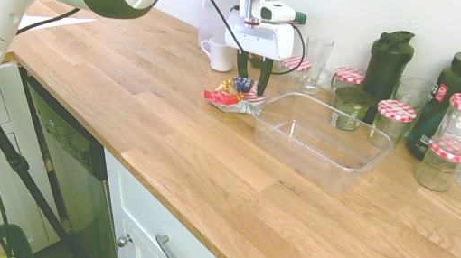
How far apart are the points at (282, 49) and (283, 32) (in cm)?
3.3
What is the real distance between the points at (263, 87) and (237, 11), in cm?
19.6
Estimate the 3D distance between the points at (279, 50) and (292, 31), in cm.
5.2
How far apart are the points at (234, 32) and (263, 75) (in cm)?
13.4
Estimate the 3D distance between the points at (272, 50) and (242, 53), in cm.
11.2
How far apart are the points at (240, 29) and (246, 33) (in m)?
0.024
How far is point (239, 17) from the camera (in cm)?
82.0
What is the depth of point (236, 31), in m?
0.839
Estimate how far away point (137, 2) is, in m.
0.347
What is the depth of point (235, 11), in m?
0.845
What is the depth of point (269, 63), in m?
0.800
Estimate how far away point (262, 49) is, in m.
0.784
